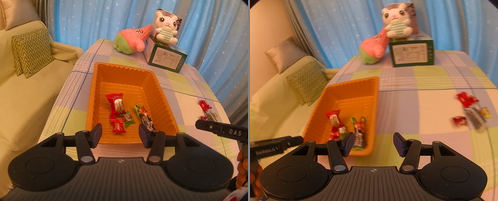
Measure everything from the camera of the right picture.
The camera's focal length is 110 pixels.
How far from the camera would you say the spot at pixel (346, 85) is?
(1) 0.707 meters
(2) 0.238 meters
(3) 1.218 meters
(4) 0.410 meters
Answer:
(4)
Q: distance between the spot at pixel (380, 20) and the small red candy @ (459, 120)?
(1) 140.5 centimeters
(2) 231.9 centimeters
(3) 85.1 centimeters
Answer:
(3)
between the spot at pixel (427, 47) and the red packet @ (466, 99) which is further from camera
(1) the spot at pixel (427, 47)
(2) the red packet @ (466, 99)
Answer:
(1)
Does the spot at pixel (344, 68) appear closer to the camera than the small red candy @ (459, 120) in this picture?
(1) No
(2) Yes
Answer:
(1)
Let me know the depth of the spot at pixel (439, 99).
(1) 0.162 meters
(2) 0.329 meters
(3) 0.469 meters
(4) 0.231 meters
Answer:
(2)
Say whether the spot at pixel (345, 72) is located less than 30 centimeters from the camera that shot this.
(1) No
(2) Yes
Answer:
(1)
